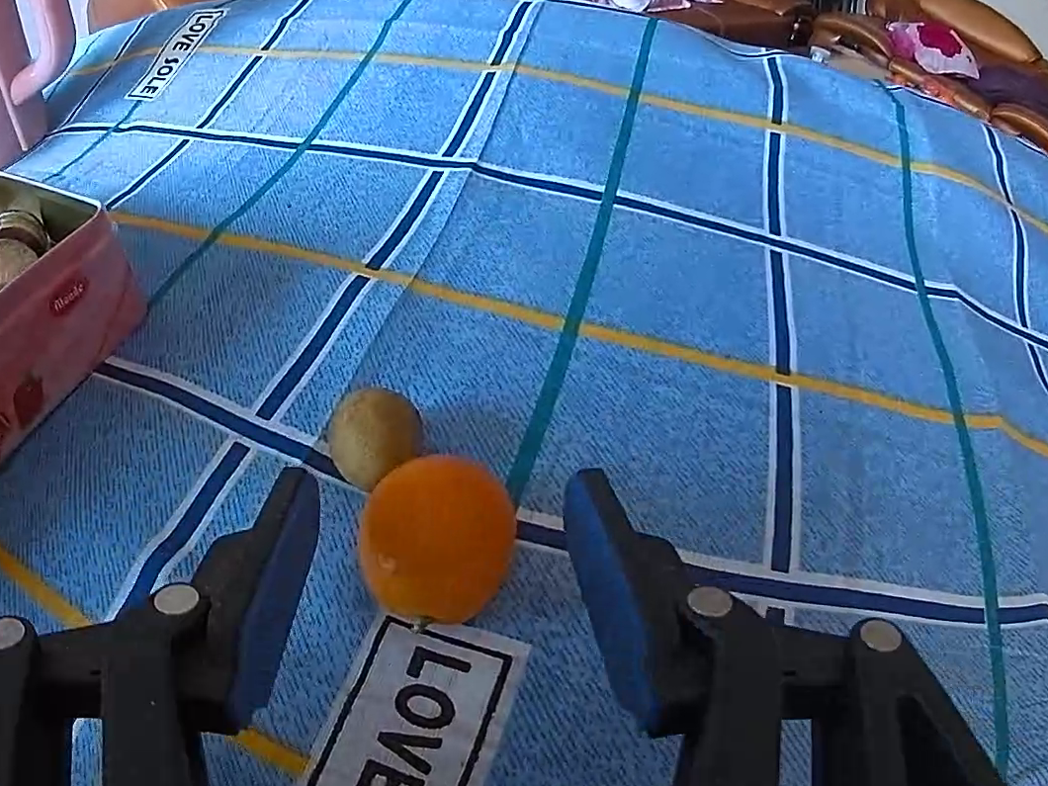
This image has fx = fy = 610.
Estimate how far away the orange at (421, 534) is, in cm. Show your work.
True span ~ 3.4 cm
Edges: (360, 525), (513, 549)
Span in pixels = sqrt((513 - 360)**2 + (549 - 525)**2) = 155 px
Depth = focal length * true span / span in pixels = 610 * 3.4 / 155 = 13.4 cm
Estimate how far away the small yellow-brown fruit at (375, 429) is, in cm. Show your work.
True span ~ 2.6 cm
Edges: (333, 461), (411, 404)
Span in pixels = sqrt((411 - 333)**2 + (461 - 404)**2) = 97 px
Depth = focal length * true span / span in pixels = 610 * 2.6 / 97 = 16.4 cm
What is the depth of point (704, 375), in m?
0.188
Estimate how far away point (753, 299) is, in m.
0.212
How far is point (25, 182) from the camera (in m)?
0.216
